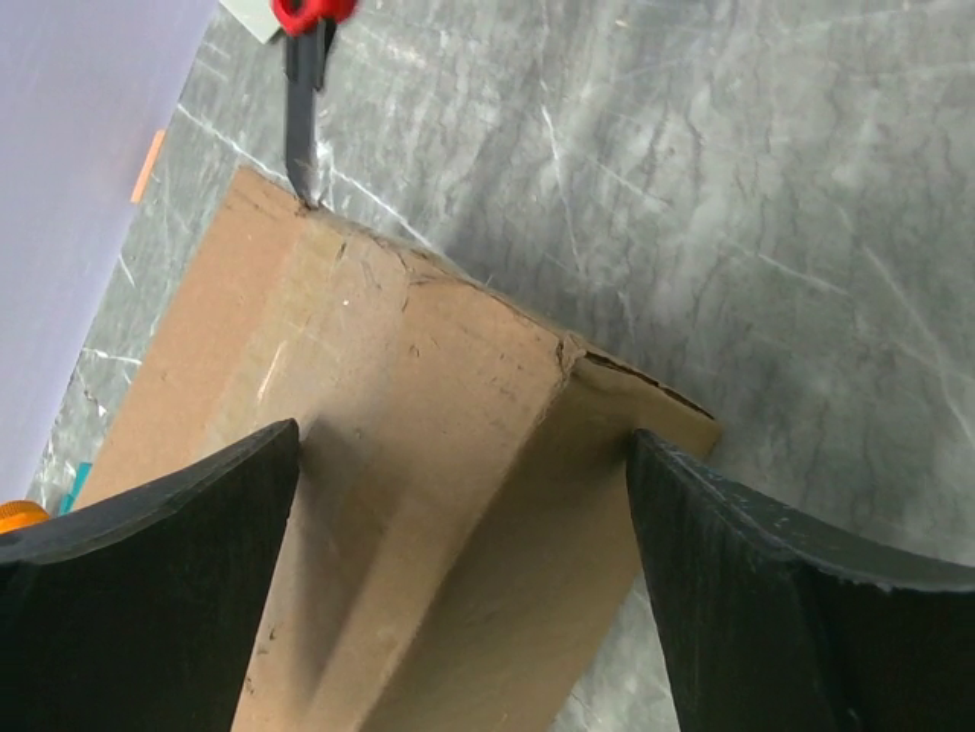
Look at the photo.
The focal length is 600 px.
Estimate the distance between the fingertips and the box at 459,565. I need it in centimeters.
3.5
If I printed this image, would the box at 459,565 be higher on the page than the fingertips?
no
